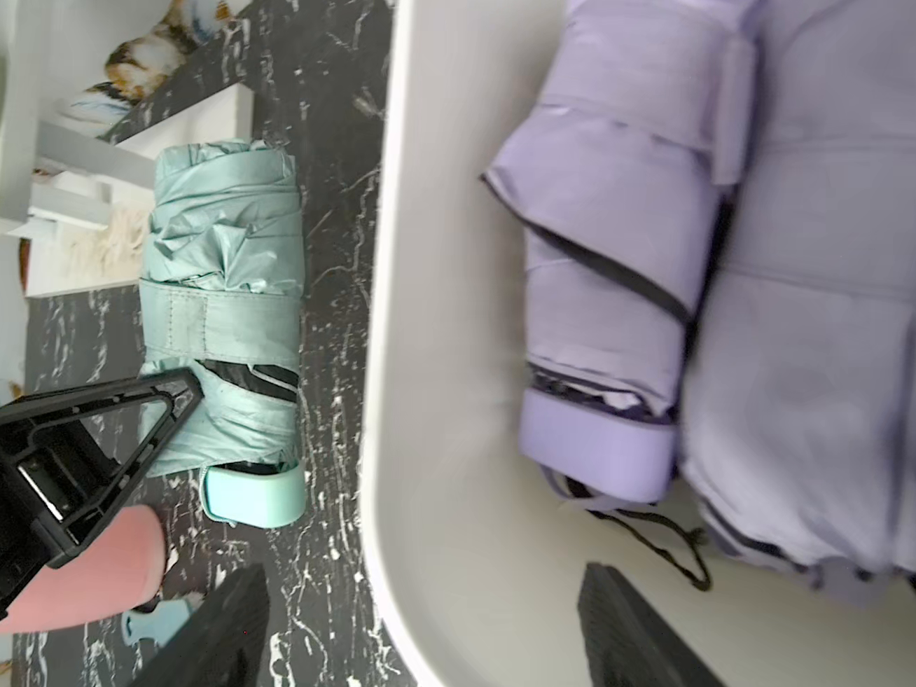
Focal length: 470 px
1. The fabric at pixel (223, 265) closer than 30 centimetres to the fingertips? Answer yes or no.
yes
2. can u tell if the white oblong plastic storage box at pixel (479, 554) is left or right of gripper
right
3. What distance along the pointing axis separates the jaws from the white oblong plastic storage box? Round it.
4 centimetres
